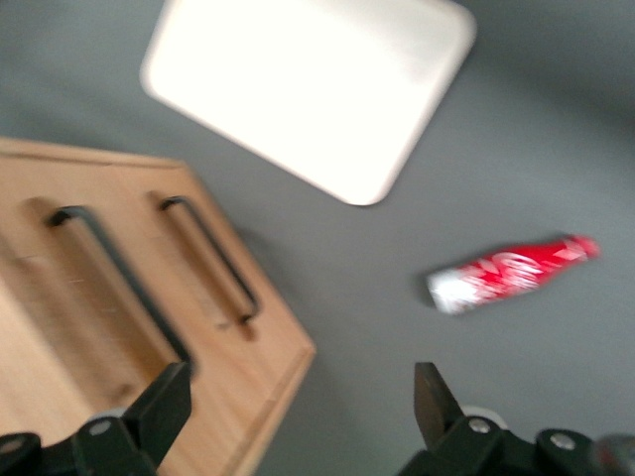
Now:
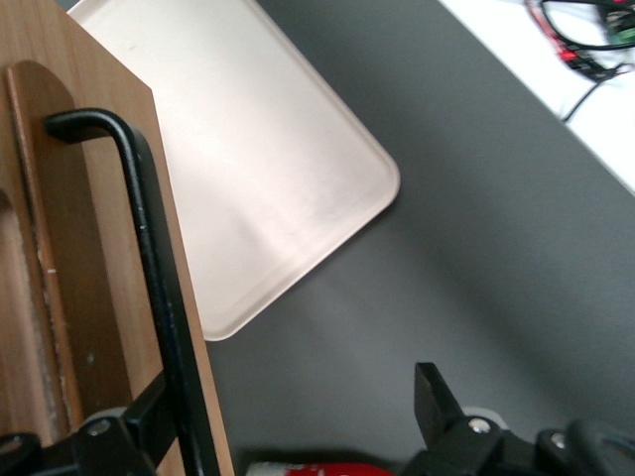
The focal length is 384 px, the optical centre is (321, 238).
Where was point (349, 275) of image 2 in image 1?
[456, 114]
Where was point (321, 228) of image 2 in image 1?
[421, 87]
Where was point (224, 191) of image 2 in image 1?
[336, 91]
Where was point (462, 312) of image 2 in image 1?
[561, 107]
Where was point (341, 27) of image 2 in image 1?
out of view
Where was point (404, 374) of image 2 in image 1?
[527, 174]
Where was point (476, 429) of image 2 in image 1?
on the gripper
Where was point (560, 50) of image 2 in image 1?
out of view
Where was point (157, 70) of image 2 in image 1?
[248, 21]
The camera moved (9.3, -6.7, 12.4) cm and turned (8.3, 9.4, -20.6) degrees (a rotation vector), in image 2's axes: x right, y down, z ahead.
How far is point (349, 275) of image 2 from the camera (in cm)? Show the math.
In image 1: (456, 114)
Lens distortion: small
Corrected for the turn = (456, 114) rotated by (-8.3, -9.4, 20.6) degrees = (410, 216)
Shift in x = 410 - 349 = 61 px
Pixels from centre = 410 - 321 = 89 px
Depth = (focal length * move right - pixels from centre * move ahead) / shift = (384 * 9.3 - 89 * 12.4) / 61 = (3571.2 - 1103.6) / 61 = 2467.6 / 61 = 40.5 cm
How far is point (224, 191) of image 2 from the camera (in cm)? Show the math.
In image 1: (336, 91)
Lens distortion: small
Corrected for the turn = (336, 91) rotated by (-8.3, -9.4, 20.6) degrees = (314, 154)
Shift in x = 314 - 224 = 90 px
Pixels from centre = 314 - 321 = -7 px
Depth = (focal length * move right - pixels from centre * move ahead) / shift = (384 * 9.3 - (-7) * 12.4) / 90 = (3571.2 - (-86.8)) / 90 = 3658 / 90 = 40.6 cm
